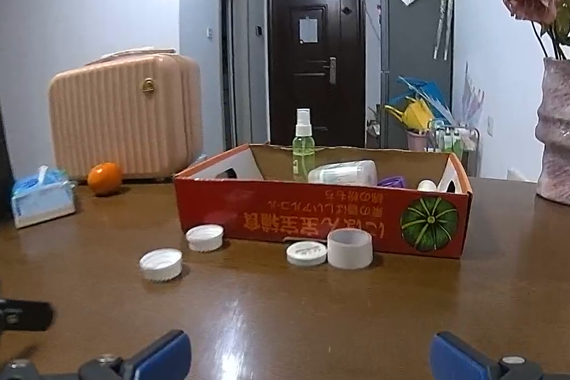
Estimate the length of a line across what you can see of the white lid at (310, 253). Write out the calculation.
Real size ≈ 4.0 cm
Opposite edges: (286, 253), (326, 253)
Size in pixels = 326 - 286 = 40 px
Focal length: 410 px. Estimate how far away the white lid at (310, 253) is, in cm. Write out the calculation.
Distance from the camera = focal length × real size / size in pixels = 410 × 4.0 / 40 = 41.0 cm
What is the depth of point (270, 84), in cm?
483.3
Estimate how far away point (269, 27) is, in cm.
456.2
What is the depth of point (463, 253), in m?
0.425
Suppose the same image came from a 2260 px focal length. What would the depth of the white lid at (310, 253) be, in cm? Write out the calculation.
Distance from the camera = focal length × real size / size in pixels = 2260 × 4.0 / 40 = 226.0 cm
